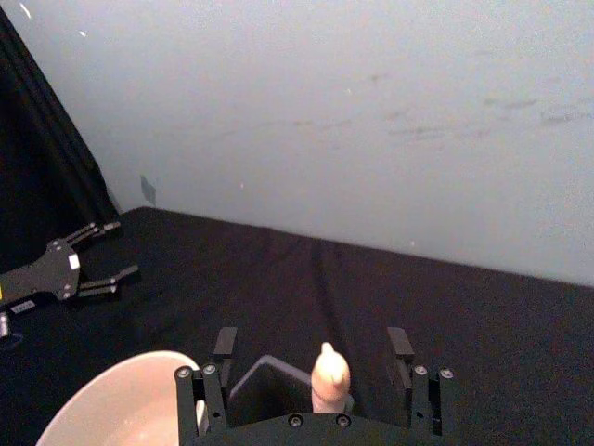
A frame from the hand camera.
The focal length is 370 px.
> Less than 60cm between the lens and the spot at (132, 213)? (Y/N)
N.
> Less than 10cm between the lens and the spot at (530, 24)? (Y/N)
N.
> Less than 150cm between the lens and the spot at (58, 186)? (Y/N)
Y.
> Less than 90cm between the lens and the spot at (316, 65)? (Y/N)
Y.
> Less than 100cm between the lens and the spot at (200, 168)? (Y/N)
Y.
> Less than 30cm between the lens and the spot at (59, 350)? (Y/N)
N.
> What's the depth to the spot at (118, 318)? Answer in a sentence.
The camera sees the spot at (118, 318) at a depth of 50.3cm.
